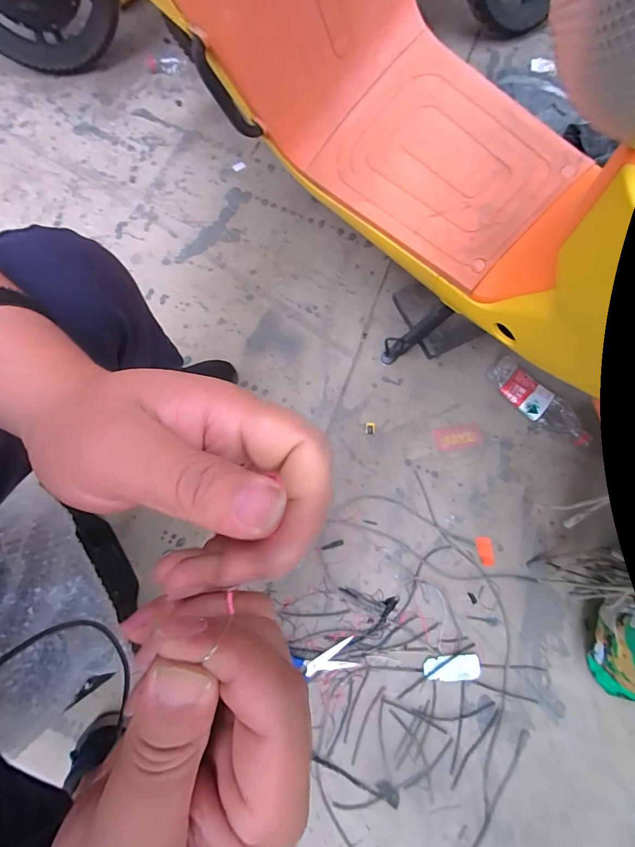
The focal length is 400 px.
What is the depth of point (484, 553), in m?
0.696
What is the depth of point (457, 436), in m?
0.752
